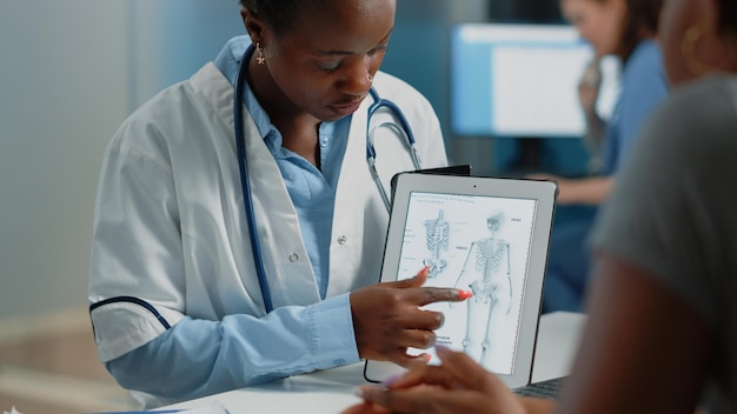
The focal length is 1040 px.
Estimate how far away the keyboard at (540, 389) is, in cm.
129.4
